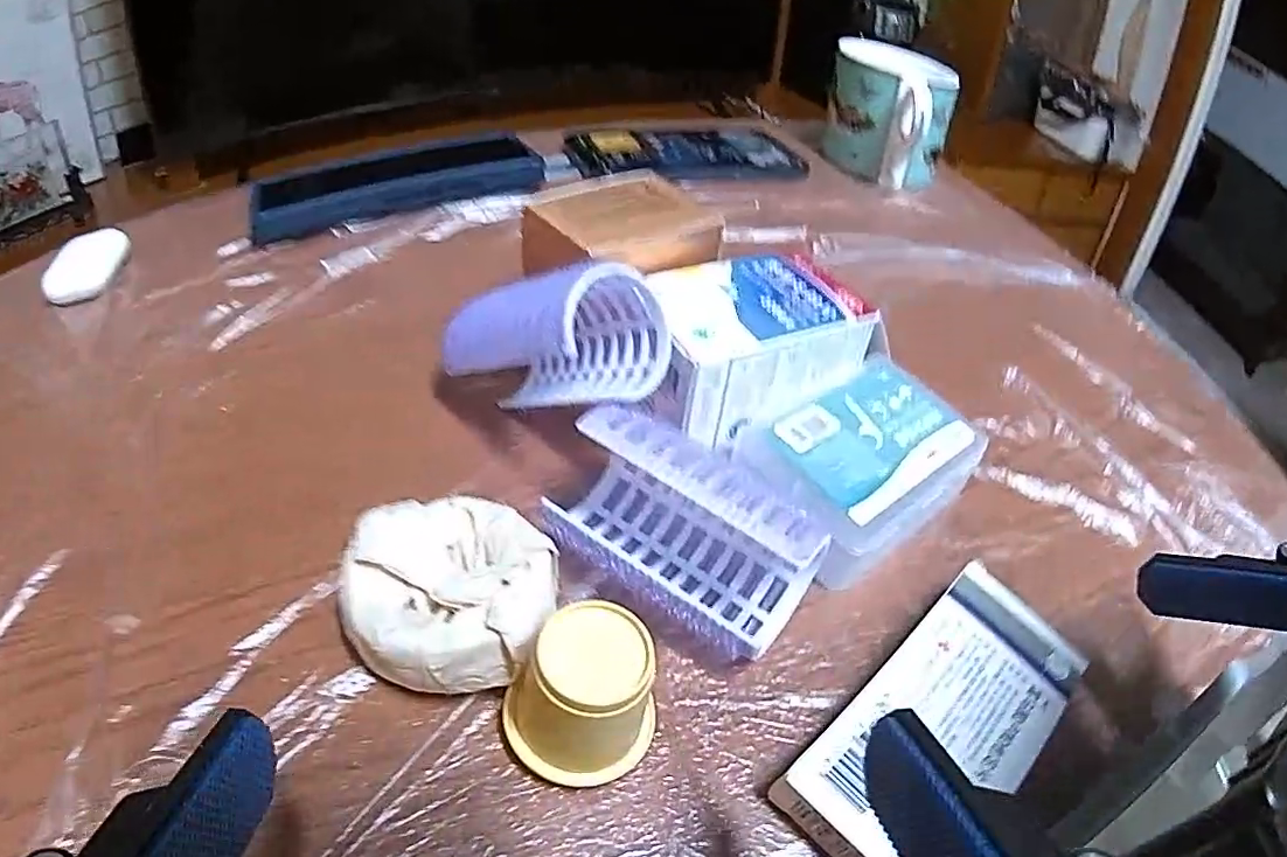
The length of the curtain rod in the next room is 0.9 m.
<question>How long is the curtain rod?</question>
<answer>The curtain rod is 0.9 m long.</answer>
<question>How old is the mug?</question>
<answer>The photo can't show how old the mug is, so I can't tell.</answer>
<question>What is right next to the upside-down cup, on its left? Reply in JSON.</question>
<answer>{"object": "crumpled cream-coloured bundle", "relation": "next to", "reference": "upside-down cup"}</answer>
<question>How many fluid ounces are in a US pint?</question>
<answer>There are 16 US fluid ounces in a US pint.</answer>
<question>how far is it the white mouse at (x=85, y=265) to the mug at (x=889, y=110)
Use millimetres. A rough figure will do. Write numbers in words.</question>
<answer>four hundred seventy-two millimetres</answer>
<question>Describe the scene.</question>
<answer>A brown table covered in shiny clear plastic holds a cluster of small items, including purple slotted plastic pieces, boxes, a yellow cup and a crumpled cream-coloured bundle. A patterned mug and dark blue trays sit toward the back. Dark gripper fingers show at the lower edges.</answer>
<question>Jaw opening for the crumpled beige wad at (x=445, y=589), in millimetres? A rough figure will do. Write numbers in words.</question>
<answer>fifty-six millimetres</answer>
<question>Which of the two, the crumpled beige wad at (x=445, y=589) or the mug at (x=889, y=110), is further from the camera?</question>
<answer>the mug</answer>
